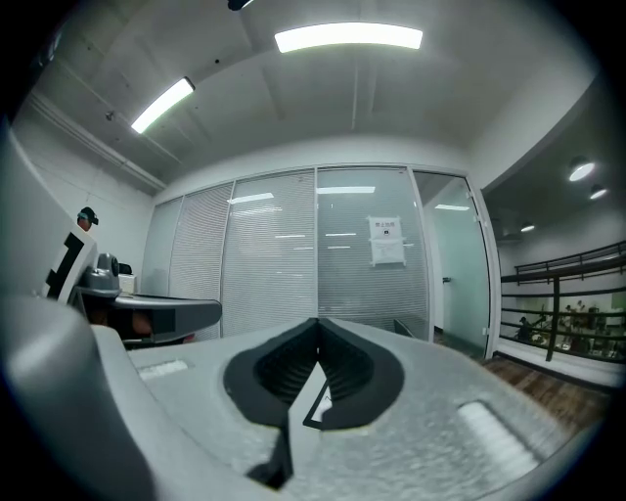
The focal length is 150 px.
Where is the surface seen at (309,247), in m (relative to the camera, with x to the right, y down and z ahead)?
(-0.067, -0.003, 1.492)

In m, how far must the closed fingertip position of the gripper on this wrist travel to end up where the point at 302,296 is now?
1.371

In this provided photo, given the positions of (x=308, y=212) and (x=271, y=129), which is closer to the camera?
(x=308, y=212)

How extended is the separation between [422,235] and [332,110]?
2294mm

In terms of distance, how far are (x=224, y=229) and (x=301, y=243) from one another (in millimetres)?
1026

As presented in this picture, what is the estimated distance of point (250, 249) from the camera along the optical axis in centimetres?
157.5

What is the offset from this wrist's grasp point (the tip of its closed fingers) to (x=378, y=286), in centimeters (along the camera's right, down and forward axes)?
(60.4, 32.3, 123.4)

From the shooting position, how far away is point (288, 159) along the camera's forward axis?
5.794ft

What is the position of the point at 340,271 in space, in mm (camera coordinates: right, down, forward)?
(240, 236, 1412)

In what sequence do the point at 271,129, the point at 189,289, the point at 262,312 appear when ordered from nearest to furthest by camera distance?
the point at 262,312
the point at 189,289
the point at 271,129

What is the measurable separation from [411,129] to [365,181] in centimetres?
132.9

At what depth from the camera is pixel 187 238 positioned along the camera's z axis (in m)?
1.756

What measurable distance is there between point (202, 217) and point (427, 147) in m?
3.347

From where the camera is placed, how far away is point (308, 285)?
141.7 centimetres

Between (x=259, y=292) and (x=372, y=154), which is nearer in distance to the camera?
(x=259, y=292)

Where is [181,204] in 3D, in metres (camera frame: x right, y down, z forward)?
(-2.261, -0.727, 1.920)

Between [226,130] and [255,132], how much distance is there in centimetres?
70.1

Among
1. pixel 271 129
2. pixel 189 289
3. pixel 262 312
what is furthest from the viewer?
pixel 271 129

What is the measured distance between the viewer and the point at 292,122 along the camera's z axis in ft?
6.255

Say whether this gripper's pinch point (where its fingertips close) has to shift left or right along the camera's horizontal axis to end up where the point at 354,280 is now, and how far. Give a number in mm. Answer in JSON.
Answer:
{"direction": "right", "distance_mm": 377}

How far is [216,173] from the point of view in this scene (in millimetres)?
1918

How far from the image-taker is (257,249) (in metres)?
1.563

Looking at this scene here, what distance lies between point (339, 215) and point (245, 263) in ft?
3.779

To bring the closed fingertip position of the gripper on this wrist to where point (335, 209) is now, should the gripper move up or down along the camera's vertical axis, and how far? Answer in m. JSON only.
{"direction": "up", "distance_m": 0.452}

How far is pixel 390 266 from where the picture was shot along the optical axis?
1.359 meters

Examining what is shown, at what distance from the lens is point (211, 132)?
200.6 centimetres

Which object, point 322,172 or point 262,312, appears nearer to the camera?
point 262,312
